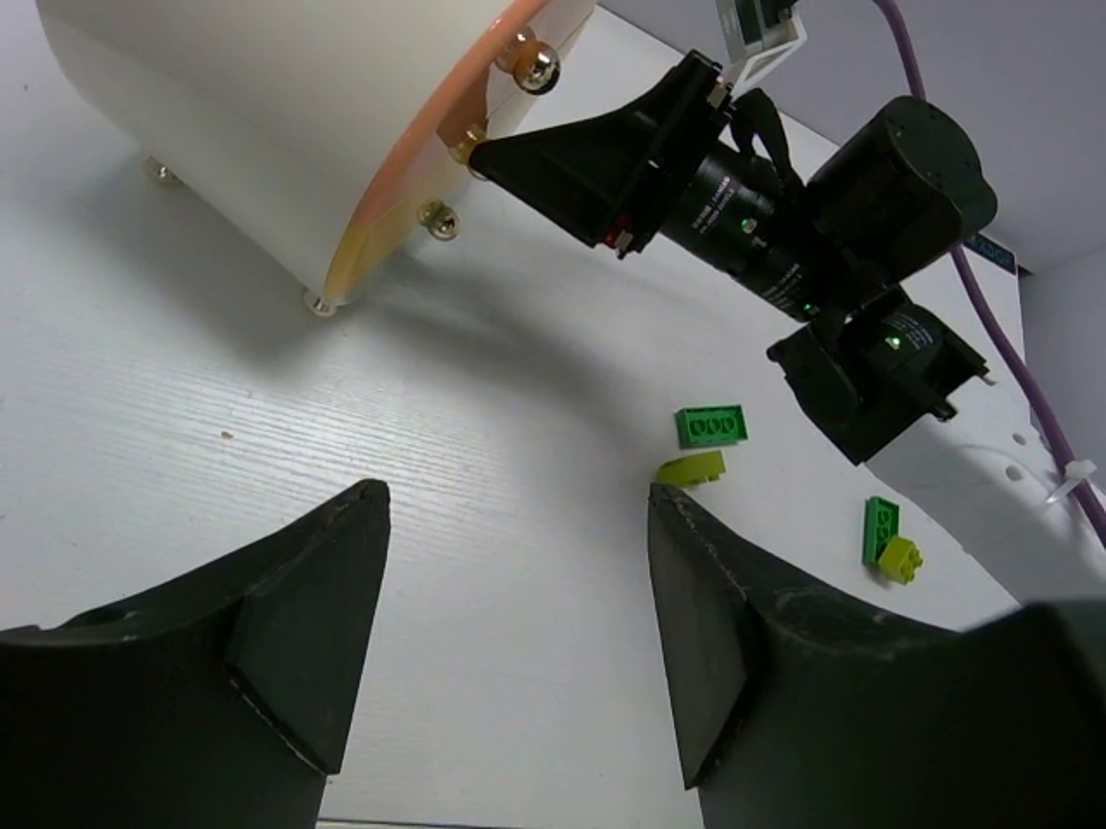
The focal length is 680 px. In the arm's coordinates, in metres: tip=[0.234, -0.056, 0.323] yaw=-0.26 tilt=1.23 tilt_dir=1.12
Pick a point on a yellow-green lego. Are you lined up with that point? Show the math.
Yellow-green lego: pixel (693, 470)
Spot straight below the gripper: (294, 578)
Error right in the picture ~ 0.286 m
Error up in the picture ~ 0.092 m
Picture right, in the arm's axes = (cos(yaw), sin(yaw)) = (cos(-0.26), sin(-0.26)) = (0.966, -0.257)
Picture up, in the arm's axes = (-sin(yaw), cos(yaw)) = (0.257, 0.966)
Move = error right * picture right + error up * picture up = 0.286 * (0.966, -0.257) + 0.092 * (0.257, 0.966) = (0.300, 0.015) m
New position = tip + move = (0.234, -0.056) + (0.300, 0.015) = (0.534, -0.041) m
Length of the move = sqrt(0.300**2 + 0.015**2) = 0.300 m
Lined up (within 0.02 m)? 0.300 >= 0.02, so no
